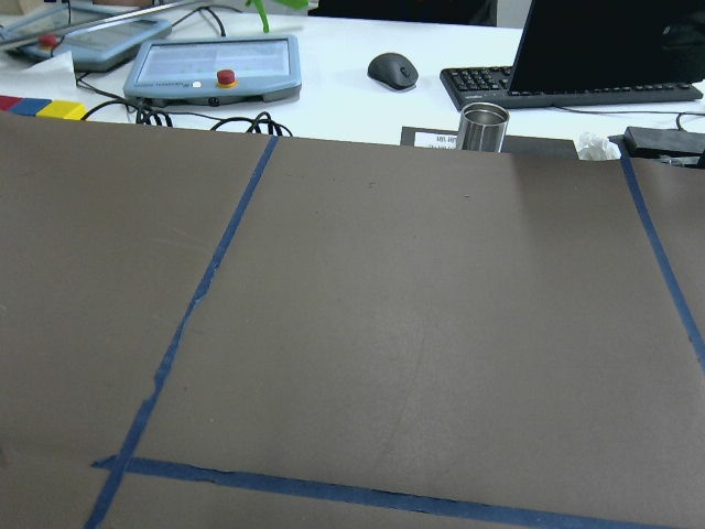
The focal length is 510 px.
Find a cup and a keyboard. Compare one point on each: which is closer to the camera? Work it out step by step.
Cup: at (483, 120), depth ≈ 61.6 cm
Keyboard: at (468, 85), depth ≈ 88.1 cm
Comparison: 61.6 < 88.1
Closer to the camera: cup
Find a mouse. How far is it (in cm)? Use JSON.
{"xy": [390, 68], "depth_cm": 90.7}
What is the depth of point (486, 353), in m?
0.384
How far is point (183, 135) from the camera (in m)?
0.596
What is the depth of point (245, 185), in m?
0.528
